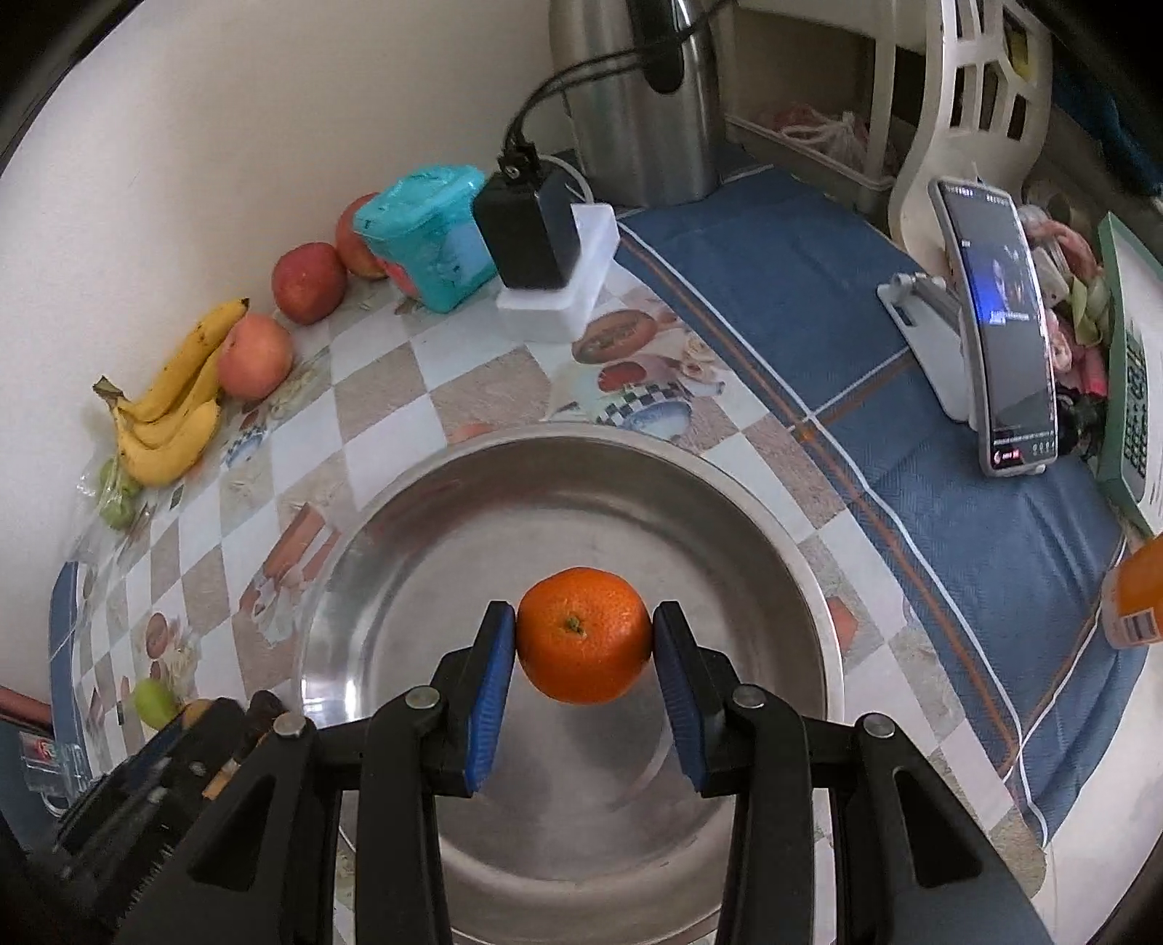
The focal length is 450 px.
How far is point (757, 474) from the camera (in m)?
0.197
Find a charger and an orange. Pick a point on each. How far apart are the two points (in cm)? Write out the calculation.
Charger: pixel (522, 211), depth ~ 18.1 cm
Orange: pixel (583, 624), depth ~ 11.7 cm
Gap across the image ~ 17.5 cm
Depth gap = 18.1 - 11.7 = 6.4 cm
Distance = sqrt(gap across the image**2 + depth gap**2) = sqrt(17.5**2 + 6.4**2) = 18.6 cm
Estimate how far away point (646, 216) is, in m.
0.292
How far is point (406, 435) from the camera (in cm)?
24.7
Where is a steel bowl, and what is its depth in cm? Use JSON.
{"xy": [587, 838], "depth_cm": 14.9}
